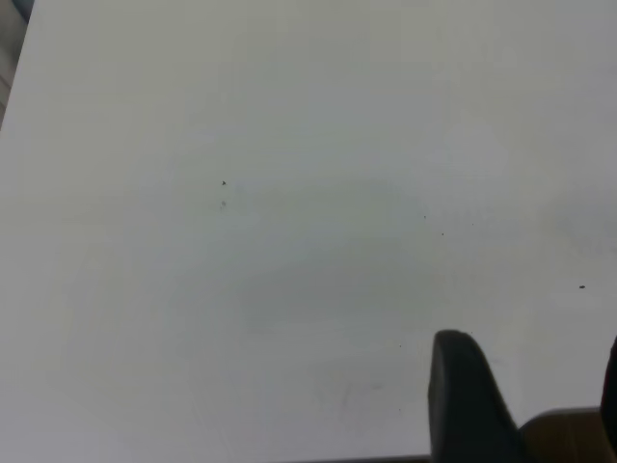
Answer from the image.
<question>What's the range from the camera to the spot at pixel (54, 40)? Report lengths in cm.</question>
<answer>Approximately 58.9 cm</answer>
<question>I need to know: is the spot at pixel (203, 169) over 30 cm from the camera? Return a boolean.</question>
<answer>True</answer>
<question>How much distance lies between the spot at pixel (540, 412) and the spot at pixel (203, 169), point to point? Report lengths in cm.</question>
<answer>Approximately 32.2 cm</answer>
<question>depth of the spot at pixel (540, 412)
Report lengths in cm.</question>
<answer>Approximately 40.0 cm</answer>
